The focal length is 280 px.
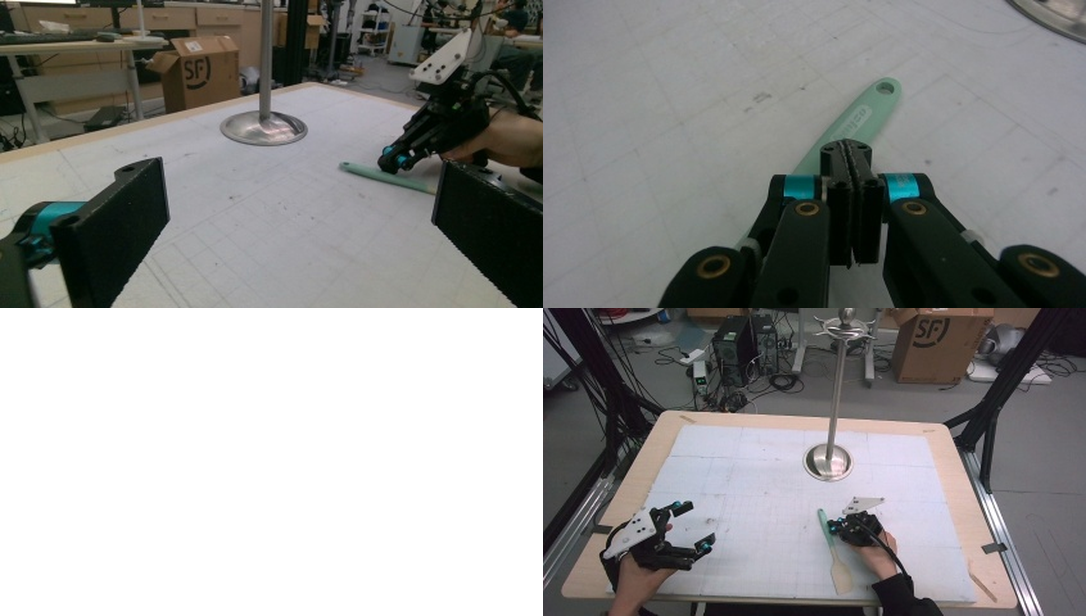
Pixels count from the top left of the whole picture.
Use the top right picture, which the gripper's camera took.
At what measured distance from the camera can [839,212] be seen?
0.242ft

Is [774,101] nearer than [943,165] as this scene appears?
No

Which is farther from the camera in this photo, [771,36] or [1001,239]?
[771,36]

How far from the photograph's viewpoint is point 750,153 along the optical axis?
0.118 m

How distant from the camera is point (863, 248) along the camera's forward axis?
0.076 m

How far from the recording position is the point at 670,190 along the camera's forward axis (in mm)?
113

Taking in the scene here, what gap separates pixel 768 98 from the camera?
0.439 ft

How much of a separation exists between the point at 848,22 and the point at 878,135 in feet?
0.260

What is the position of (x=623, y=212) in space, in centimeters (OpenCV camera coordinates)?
(-7.6, 2.3, 11.0)

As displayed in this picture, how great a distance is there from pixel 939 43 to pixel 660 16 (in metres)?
0.174

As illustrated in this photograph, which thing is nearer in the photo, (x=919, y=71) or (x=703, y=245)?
(x=703, y=245)

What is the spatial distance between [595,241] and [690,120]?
6.2cm

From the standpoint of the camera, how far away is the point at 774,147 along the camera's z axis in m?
0.119

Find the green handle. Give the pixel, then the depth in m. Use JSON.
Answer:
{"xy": [849, 129], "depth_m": 0.105}

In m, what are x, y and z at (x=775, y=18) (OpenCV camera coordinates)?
(-0.023, -0.081, 0.167)

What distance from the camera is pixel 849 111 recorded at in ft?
0.390

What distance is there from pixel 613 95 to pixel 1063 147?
0.682 feet

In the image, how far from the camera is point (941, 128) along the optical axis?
115 mm
